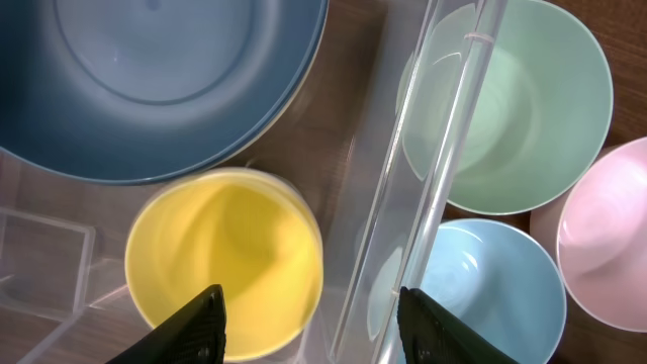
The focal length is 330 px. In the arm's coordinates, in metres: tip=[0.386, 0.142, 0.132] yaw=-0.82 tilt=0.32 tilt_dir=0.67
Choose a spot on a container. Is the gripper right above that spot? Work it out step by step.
Container: pixel (329, 148)
Spot straight below the gripper: (315, 208)
Offset right in the picture ≈ 0.008 m
Offset up in the picture ≈ 0.043 m
Picture right, in the arm's axes = (cos(yaw), sin(yaw)) = (cos(-0.82), sin(-0.82)) = (0.682, -0.731)
Picture up, in the arm's axes = (-sin(yaw), cos(yaw)) = (0.731, 0.682)
Move = offset right × picture right + offset up × picture up = 0.008 × (0.682, -0.731) + 0.043 × (0.731, 0.682) = (0.037, 0.023) m
New position = tip + move = (0.386, 0.142) + (0.037, 0.023) = (0.423, 0.165) m
Distance to move = √(0.037² + 0.023²) = 0.044 m
Lined up (within 0.02 m)? 0.044 ≥ 0.02, so no
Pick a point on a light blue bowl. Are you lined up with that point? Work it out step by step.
Light blue bowl: pixel (492, 279)
Spot straight below the gripper: (315, 208)
Offset right in the picture ≈ 0.130 m
Offset up in the picture ≈ -0.051 m
Picture right, in the arm's axes = (cos(yaw), sin(yaw)) = (cos(-0.82), sin(-0.82)) = (0.682, -0.731)
Picture up, in the arm's axes = (-sin(yaw), cos(yaw)) = (0.731, 0.682)
Move = offset right × picture right + offset up × picture up = 0.130 × (0.682, -0.731) + (-0.051) × (0.731, 0.682) = (0.051, -0.130) m
New position = tip + move = (0.386, 0.142) + (0.051, -0.130) = (0.437, 0.012) m
Distance to move = √(0.051² + (-0.130)²) = 0.140 m
Lined up (within 0.02 m)? 0.140 ≥ 0.02, so no
